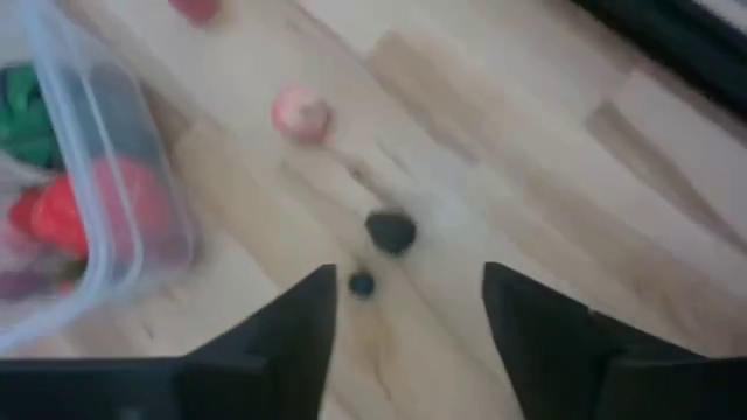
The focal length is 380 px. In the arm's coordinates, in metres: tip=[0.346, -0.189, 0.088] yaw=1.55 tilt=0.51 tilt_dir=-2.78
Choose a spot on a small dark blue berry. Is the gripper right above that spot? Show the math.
Small dark blue berry: pixel (362, 284)
Where the gripper would land: (431, 265)
Error right in the image ≈ -0.036 m
Error up in the image ≈ -0.010 m
Image right, in the arm's axes = (cos(yaw), sin(yaw)) = (cos(1.55), sin(1.55)) = (0.021, 1.000)
Image up, in the arm's axes = (-sin(yaw), cos(yaw)) = (-1.000, 0.021)
Move = error right × image right + error up × image up = -0.036 × (0.021, 1.000) + (-0.010) × (-1.000, 0.021) = (0.009, -0.036) m
New position = tip + move = (0.346, -0.189) + (0.009, -0.036) = (0.355, -0.225) m
Length of the move = √(0.009² + (-0.036)²) = 0.037 m
Lined up (within 0.02 m)? 0.037 ≥ 0.02, so no
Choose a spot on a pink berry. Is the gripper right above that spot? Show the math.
Pink berry: pixel (301, 111)
Where the gripper would land: (431, 265)
Error right in the image ≈ -0.066 m
Error up in the image ≈ 0.083 m
Image right, in the arm's axes = (cos(yaw), sin(yaw)) = (cos(1.55), sin(1.55)) = (0.021, 1.000)
Image up, in the arm's axes = (-sin(yaw), cos(yaw)) = (-1.000, 0.021)
Move = error right × image right + error up × image up = -0.066 × (0.021, 1.000) + 0.083 × (-1.000, 0.021) = (-0.084, -0.064) m
New position = tip + move = (0.346, -0.189) + (-0.084, -0.064) = (0.262, -0.253) m
Length of the move = √((-0.084)² + (-0.064)²) = 0.106 m
Lined up (within 0.02 m)? 0.106 ≥ 0.02, so no
